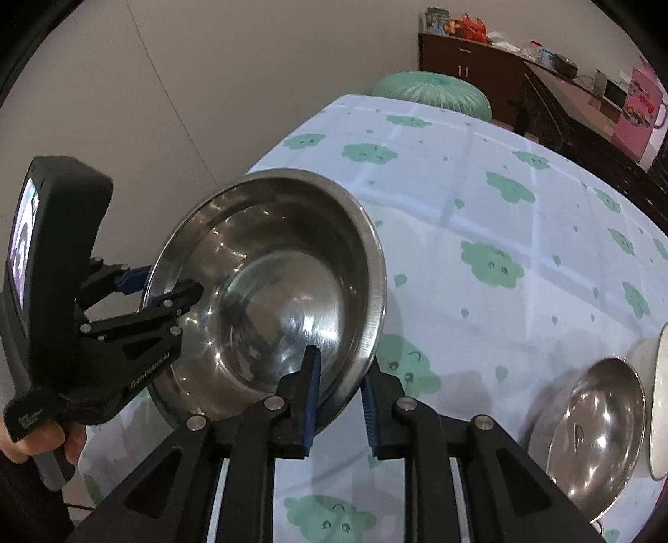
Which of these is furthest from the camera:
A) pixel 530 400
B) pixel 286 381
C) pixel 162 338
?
pixel 530 400

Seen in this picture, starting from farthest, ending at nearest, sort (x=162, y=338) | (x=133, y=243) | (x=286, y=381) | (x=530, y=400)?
(x=133, y=243)
(x=530, y=400)
(x=162, y=338)
(x=286, y=381)

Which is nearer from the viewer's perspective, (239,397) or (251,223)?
(239,397)

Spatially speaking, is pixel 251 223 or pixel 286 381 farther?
pixel 251 223

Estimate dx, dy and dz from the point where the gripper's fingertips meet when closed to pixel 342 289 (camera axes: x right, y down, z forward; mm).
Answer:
(3, -36, 41)

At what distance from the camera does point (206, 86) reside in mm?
391

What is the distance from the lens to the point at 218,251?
195mm

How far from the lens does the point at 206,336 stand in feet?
0.610

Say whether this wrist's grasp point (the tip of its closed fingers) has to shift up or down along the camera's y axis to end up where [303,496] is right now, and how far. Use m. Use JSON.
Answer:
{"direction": "down", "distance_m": 0.117}

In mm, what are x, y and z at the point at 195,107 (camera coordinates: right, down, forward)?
(-314, -402, 398)

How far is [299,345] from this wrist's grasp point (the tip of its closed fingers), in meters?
0.055

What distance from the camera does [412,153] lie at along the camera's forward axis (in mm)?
287

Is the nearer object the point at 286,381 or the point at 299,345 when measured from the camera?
the point at 286,381

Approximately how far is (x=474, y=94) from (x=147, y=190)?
1178 millimetres

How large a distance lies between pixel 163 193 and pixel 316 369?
54.7 centimetres

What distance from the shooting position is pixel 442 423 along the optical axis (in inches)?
2.89

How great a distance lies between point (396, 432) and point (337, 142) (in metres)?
0.352

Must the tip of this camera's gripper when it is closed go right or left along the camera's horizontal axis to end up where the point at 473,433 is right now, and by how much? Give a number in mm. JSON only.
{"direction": "right", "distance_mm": 42}

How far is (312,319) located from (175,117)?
0.537 metres

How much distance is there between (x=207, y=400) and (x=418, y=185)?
28.7 cm

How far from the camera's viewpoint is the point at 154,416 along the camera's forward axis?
0.182 m

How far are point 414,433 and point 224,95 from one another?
703mm

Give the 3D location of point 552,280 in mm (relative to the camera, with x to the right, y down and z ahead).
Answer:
(212, -8, 186)

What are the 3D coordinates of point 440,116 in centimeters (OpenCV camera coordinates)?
(17.3, -28.7, 33.3)

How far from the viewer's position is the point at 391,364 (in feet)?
0.591

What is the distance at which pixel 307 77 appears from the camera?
2.131 feet

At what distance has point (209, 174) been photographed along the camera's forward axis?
1.742ft
